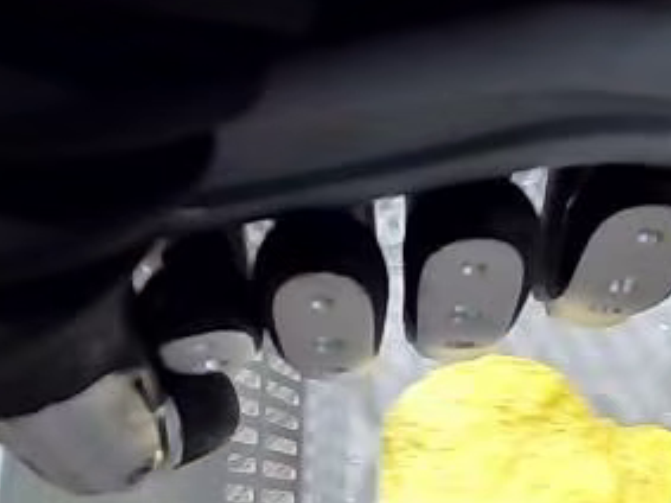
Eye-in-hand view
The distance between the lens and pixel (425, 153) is 0.073m.
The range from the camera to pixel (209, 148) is 0.068m.
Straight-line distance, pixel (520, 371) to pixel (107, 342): 0.253m.
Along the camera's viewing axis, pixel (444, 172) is 0.077m out.
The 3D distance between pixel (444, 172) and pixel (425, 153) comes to 0.005m.
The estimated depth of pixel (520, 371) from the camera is 0.305m.
